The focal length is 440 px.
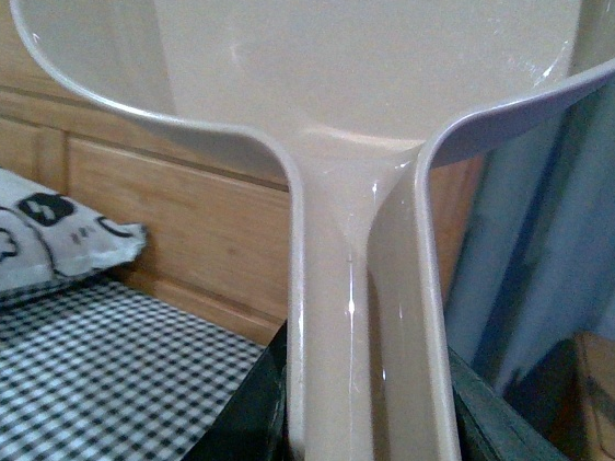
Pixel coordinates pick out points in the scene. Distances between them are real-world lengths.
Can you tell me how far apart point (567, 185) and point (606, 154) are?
7.7cm

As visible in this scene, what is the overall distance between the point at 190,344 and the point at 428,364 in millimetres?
634

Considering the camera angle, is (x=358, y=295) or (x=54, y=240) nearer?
(x=358, y=295)

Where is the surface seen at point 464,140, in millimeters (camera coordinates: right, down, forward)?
(36, -20, 99)

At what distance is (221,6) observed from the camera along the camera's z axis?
7.55 inches

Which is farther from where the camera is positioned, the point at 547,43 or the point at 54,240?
the point at 54,240

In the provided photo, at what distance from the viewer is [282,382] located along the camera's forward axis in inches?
3.06

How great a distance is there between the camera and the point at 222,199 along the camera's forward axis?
0.701 metres

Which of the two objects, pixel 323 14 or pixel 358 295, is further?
pixel 323 14

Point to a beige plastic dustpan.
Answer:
[360, 72]

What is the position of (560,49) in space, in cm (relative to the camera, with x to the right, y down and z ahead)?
(9.4, -6.7, 16.1)

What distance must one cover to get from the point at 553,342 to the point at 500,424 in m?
0.890

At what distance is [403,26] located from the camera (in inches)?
6.89

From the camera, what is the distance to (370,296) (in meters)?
0.098

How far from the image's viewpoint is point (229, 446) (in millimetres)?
64

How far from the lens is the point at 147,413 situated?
0.496m

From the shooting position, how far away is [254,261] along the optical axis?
705mm

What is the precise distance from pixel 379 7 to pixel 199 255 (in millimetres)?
605
